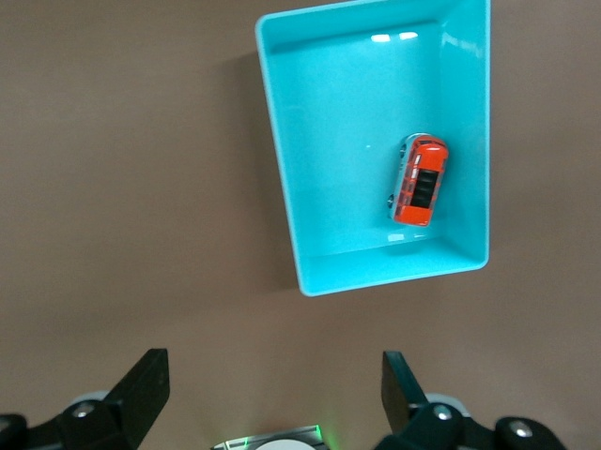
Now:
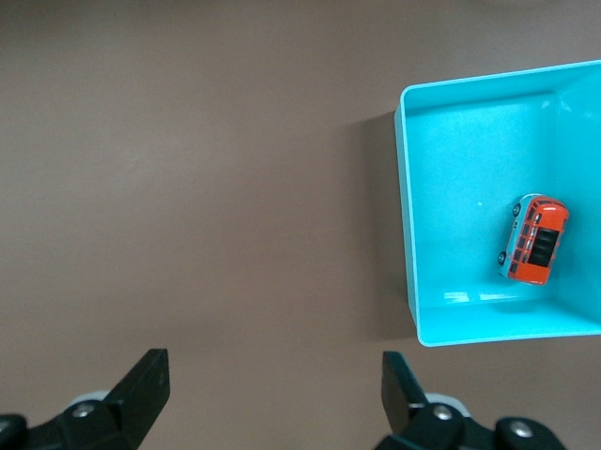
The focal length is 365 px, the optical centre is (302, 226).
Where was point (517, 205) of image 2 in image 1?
[404, 146]
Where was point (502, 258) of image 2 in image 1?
[391, 201]
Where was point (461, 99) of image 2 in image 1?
[340, 30]
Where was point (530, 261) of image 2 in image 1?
[412, 203]
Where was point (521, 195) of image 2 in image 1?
[408, 135]
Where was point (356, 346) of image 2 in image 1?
[253, 298]
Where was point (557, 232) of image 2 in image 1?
[437, 173]
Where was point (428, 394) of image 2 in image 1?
[325, 337]
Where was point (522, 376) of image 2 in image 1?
[414, 312]
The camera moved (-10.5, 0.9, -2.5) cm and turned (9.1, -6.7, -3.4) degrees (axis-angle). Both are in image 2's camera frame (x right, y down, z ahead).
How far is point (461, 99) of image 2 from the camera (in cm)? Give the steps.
Same point in image 1: (340, 30)
Lens distortion: small
Without the rotation = (340, 30) rotated by (-9.1, 6.7, 3.4) degrees = (389, 100)
Disparity in x = 389 − 461 = -72 px
Pixels from centre = 389 − 302 = 87 px
Depth = (focal length × move right − pixels from centre × move ahead) ÷ disparity = (365 × (-10.5) − 87 × (-2.5)) ÷ (-72) = (-3832.5 − (-217.5)) ÷ (-72) = -3615 ÷ (-72) = 50.2 cm
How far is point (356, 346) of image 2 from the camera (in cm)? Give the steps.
Same point in image 1: (253, 298)
Lens distortion: small
Without the rotation = (253, 298) rotated by (-9.1, 6.7, 3.4) degrees = (289, 358)
Disparity in x = 289 − 356 = -67 px
Pixels from centre = 289 − 302 = -13 px
Depth = (focal length × move right − pixels from centre × move ahead) ÷ disparity = (365 × (-10.5) − (-13) × (-2.5)) ÷ (-67) = (-3832.5 − 32.5) ÷ (-67) = -3865 ÷ (-67) = 57.7 cm
